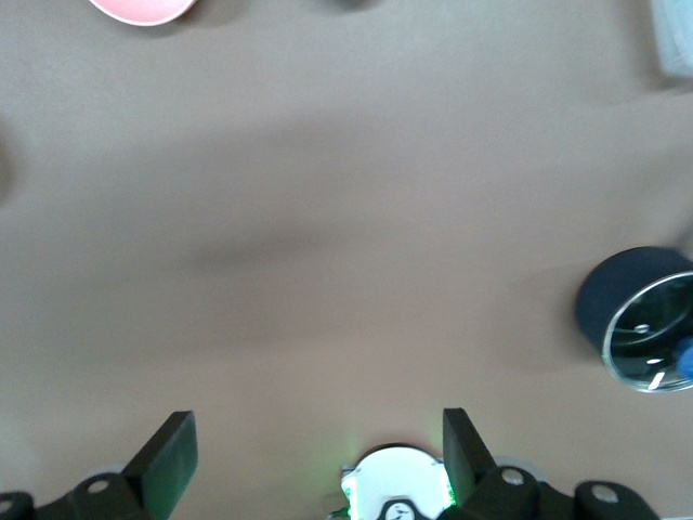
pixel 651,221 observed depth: 51.6 cm
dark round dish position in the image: 640,326
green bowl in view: no
